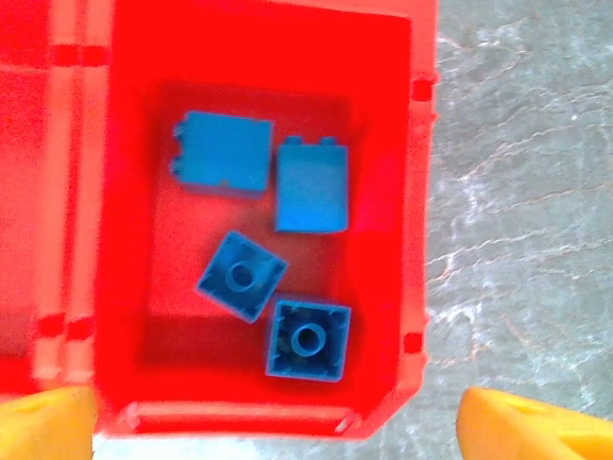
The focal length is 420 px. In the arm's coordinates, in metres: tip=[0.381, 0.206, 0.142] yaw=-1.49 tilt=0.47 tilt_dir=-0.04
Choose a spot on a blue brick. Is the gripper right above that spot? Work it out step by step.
Blue brick: pixel (309, 329)
Going straight down, the gripper lands at: (266, 338)
Offset right in the picture ~ 0.019 m
Offset up in the picture ~ 0.001 m
Picture right, in the arm's axes = (cos(yaw), sin(yaw)) = (cos(-1.49), sin(-1.49)) = (0.081, -0.997)
Picture up, in the arm's axes = (-sin(yaw), cos(yaw)) = (0.997, 0.081)
Move = offset right * picture right + offset up * picture up = 0.019 * (0.081, -0.997) + 0.001 * (0.997, 0.081) = (0.003, -0.019) m
New position = tip + move = (0.381, 0.206) + (0.003, -0.019) = (0.384, 0.187) m
Distance to move = sqrt(0.003**2 + (-0.019)**2) = 0.019 m
Lined up (within 0.02 m)? 0.019 < 0.02, so yes
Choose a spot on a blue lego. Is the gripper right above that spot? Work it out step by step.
Blue lego: pixel (241, 278)
Going straight down, the gripper lands at: (266, 338)
Offset right in the picture ~ -0.010 m
Offset up in the picture ~ 0.024 m
Picture right, in the arm's axes = (cos(yaw), sin(yaw)) = (cos(-1.49), sin(-1.49)) = (0.081, -0.997)
Picture up, in the arm's axes = (-sin(yaw), cos(yaw)) = (0.997, 0.081)
Move = offset right * picture right + offset up * picture up = -0.010 * (0.081, -0.997) + 0.024 * (0.997, 0.081) = (0.023, 0.012) m
New position = tip + move = (0.381, 0.206) + (0.023, 0.012) = (0.404, 0.218) m
Distance to move = sqrt(0.023**2 + 0.012**2) = 0.026 m
Lined up (within 0.02 m)? 0.026 >= 0.02, so no
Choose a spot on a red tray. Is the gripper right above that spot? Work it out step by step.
Red tray: pixel (116, 236)
Going straight down, the gripper lands at: (266, 338)
Offset right in the picture ~ -0.055 m
Offset up in the picture ~ 0.042 m
Picture right, in the arm's axes = (cos(yaw), sin(yaw)) = (cos(-1.49), sin(-1.49)) = (0.081, -0.997)
Picture up, in the arm's axes = (-sin(yaw), cos(yaw)) = (0.997, 0.081)
Move = offset right * picture right + offset up * picture up = -0.055 * (0.081, -0.997) + 0.042 * (0.997, 0.081) = (0.037, 0.058) m
New position = tip + move = (0.381, 0.206) + (0.037, 0.058) = (0.418, 0.264) m
Distance to move = sqrt(0.037**2 + 0.058**2) = 0.069 m
Lined up (within 0.02 m)? 0.069 >= 0.02, so no
